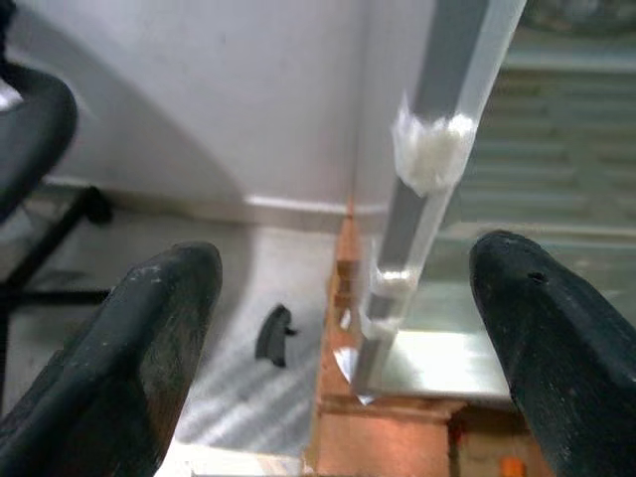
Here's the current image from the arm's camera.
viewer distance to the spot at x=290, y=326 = 84.6 centimeters
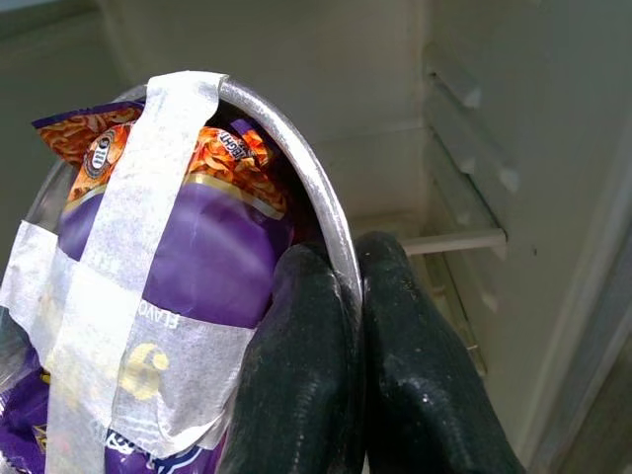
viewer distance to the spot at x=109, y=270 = 11.1 centimeters
